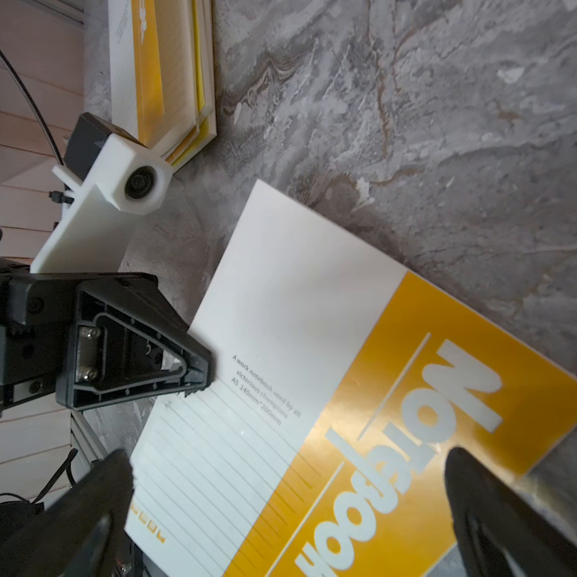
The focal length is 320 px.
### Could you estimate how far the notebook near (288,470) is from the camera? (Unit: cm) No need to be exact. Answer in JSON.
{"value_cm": 15}

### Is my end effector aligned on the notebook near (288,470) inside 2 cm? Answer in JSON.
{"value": false}

